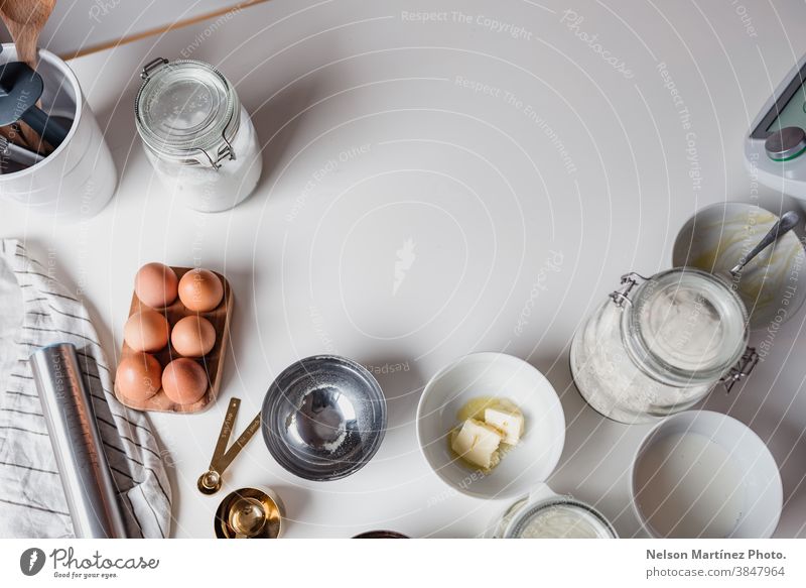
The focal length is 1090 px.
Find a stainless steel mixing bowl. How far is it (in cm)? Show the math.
Pixel: (323, 418)
Edge pixels: (283, 466), (365, 369)
Size in the image = sqrt((365 - 283)**2 + (466 - 369)**2) = 127 px
True size ~ 12.2 cm
Depth = focal length * true size / size in the image = 1090 * 12.2 / 127 = 104.7 cm
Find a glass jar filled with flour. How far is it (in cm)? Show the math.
Pixel: (662, 344)
Edge pixels: (575, 382), (745, 308)
Size in the image = sqrt((745 - 575)**2 + (382 - 308)**2) = 185 px
True size ~ 16.3 cm
Depth = focal length * true size / size in the image = 1090 * 16.3 / 185 = 96.0 cm
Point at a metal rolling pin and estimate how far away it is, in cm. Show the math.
Pixel: (77, 444)
Edge pixels: (50, 345), (103, 537)
Size in the image = sqrt((103 - 50)**2 + (537 - 345)**2) = 199 px
True size ~ 18.8 cm
Depth = focal length * true size / size in the image = 1090 * 18.8 / 199 = 103.0 cm
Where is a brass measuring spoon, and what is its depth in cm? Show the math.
Pixel: (221, 449)
Edge pixels: (205, 493), (240, 398)
Size in the image = sqrt((240 - 205)**2 + (493 - 398)**2) = 101 px
True size ~ 9.8 cm
Depth = focal length * true size / size in the image = 1090 * 9.8 / 101 = 105.8 cm
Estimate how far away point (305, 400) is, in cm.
105.8
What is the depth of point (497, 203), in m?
1.12
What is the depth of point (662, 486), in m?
1.03
